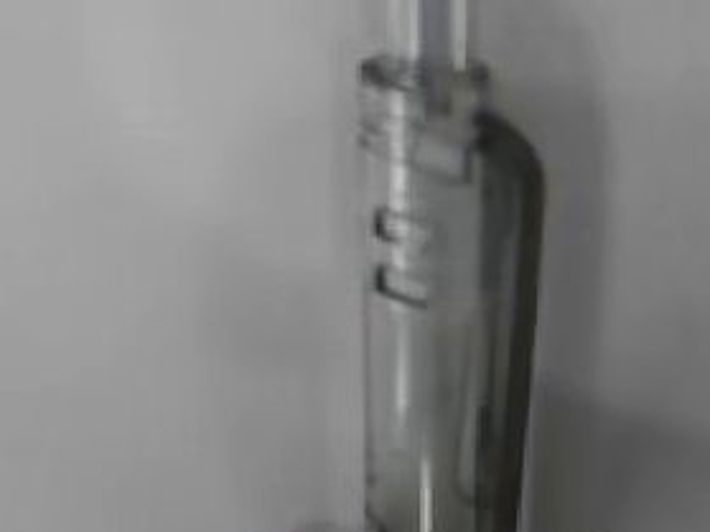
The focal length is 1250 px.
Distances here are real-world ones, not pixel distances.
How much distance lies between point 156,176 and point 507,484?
1.71 inches

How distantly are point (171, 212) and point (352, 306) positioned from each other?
19 mm

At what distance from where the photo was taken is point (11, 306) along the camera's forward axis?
12.2cm

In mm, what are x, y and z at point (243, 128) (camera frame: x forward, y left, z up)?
(113, 10, 12)

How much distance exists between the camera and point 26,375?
4.89 inches

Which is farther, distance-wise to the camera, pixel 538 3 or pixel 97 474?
pixel 97 474

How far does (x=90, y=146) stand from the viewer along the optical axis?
115 millimetres

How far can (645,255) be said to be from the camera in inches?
4.43

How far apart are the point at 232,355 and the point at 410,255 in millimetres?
24

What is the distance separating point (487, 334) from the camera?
0.360ft

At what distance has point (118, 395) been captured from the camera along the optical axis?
124 millimetres

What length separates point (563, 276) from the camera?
114mm

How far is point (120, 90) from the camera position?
0.371 feet

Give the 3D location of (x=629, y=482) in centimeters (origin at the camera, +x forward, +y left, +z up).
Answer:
(12.1, -2.7, -2.1)

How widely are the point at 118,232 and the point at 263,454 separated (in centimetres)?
2.6

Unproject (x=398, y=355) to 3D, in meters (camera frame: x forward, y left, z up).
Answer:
(0.109, -0.004, -0.008)

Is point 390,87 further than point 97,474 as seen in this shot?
No

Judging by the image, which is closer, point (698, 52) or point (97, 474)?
point (698, 52)

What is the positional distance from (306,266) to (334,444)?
0.019 meters

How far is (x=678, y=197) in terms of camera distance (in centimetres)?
11.0

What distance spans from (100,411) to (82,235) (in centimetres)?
1.8
